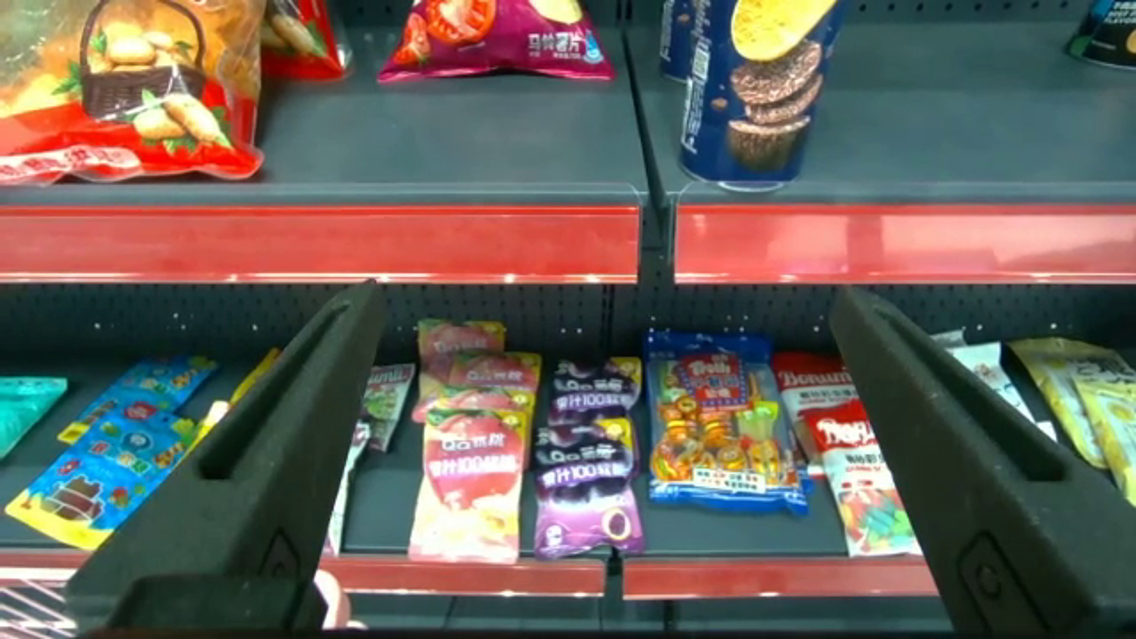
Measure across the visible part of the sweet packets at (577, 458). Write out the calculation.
Physical size ≈ 10.7 cm
Opposite edges: (536, 460), (635, 457)
Size in the image = sqrt((635 - 536)^2 + (460 - 457)^2) = 99 px
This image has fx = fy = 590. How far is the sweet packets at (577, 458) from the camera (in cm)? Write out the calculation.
Depth = focal length * physical size / size in the image = 590 * 10.7 / 99 = 63.8 cm
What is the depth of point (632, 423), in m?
0.673
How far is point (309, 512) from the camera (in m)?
0.094
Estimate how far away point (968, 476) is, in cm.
8.2
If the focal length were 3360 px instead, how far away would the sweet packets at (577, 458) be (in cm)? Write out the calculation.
Depth = focal length * physical size / size in the image = 3360 * 10.7 / 99 = 363.2 cm
